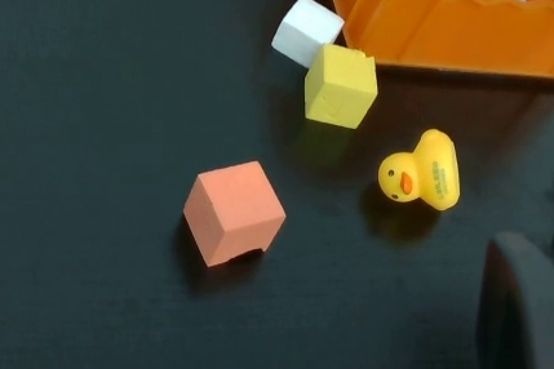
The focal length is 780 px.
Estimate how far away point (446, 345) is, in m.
0.440
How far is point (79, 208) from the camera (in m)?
0.429
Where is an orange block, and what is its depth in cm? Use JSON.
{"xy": [235, 216], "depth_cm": 40.9}
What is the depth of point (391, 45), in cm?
57.3
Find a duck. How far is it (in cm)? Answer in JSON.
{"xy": [424, 172], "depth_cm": 48.3}
